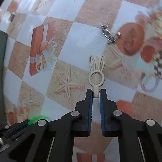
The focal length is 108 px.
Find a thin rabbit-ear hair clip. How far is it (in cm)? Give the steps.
Location: (96, 75)
Edges: (96, 98), (97, 56)
Span in pixels = √((97 - 96)² + (98 - 56)²) = 42 px
Real span ≈ 5.1 cm
Depth = focal length · real span / span in pixels = 108 · 5.1 / 42 = 13.1 cm
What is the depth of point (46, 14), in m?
0.181
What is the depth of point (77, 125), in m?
0.069
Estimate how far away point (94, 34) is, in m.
0.160
